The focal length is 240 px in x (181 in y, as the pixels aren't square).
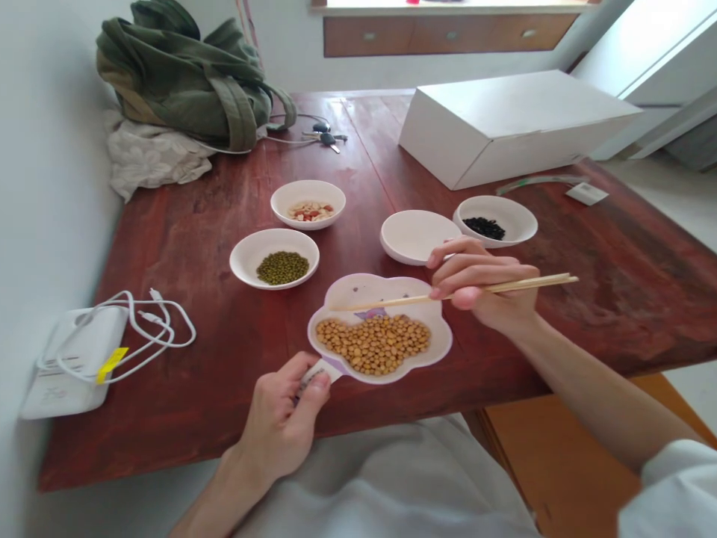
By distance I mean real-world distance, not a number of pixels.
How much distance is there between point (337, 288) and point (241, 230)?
0.833ft

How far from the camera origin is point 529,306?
0.227m

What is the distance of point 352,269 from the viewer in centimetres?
37.0

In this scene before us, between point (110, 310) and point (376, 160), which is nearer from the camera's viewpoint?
point (110, 310)

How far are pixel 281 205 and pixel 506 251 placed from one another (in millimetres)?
392

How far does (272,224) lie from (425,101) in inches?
16.03

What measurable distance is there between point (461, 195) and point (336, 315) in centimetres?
40.5

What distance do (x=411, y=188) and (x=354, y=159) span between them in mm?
159

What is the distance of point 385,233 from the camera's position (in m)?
0.345

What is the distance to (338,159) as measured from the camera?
0.506 metres

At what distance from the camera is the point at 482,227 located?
426mm

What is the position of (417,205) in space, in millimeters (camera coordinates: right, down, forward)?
(110, -161, 460)

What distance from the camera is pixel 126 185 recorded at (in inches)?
15.07

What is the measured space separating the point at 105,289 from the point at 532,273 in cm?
53.7

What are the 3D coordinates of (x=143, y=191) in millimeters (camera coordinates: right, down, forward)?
(-405, -193, 403)

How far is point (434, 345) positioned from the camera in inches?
10.57

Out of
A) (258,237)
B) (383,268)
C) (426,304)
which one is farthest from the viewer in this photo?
(383,268)

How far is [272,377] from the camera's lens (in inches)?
8.51

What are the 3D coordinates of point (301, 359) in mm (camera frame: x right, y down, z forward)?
(-57, 119, 233)

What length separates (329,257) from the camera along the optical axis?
15.02 inches

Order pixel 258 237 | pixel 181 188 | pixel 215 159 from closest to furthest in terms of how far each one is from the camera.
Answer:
pixel 258 237
pixel 181 188
pixel 215 159

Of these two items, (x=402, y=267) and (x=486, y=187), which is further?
(x=486, y=187)
